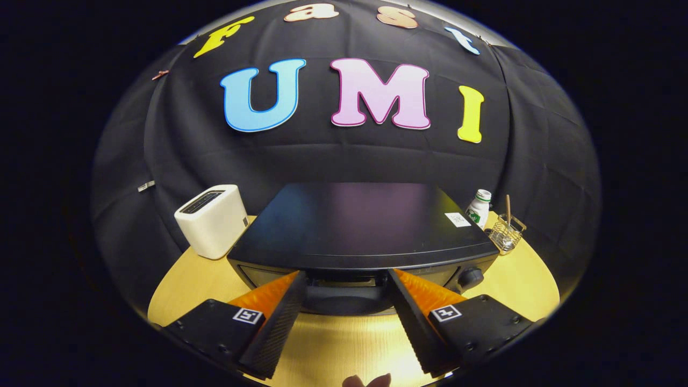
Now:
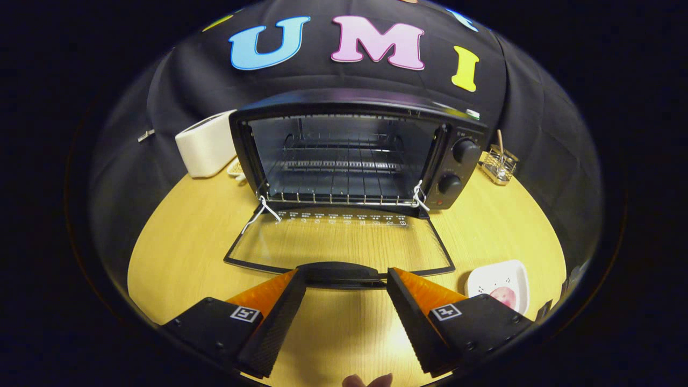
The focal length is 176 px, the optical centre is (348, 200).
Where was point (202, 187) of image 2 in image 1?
[210, 266]
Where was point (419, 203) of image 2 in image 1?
hidden
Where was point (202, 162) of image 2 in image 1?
[207, 245]
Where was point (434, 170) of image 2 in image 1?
hidden
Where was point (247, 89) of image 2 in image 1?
[245, 156]
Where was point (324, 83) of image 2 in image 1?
[326, 154]
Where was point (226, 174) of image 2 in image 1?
hidden
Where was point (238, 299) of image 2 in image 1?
on the gripper
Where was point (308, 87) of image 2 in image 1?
[310, 158]
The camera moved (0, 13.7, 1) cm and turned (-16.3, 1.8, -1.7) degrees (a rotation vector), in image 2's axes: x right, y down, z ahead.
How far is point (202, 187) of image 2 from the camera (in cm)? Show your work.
In image 1: (210, 266)
Lens distortion: too large to triangulate
Depth by eye ≈ 33.8 cm
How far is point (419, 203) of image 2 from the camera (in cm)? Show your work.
In image 1: hidden, so can't triangulate
Depth by eye ≈ 23.5 cm
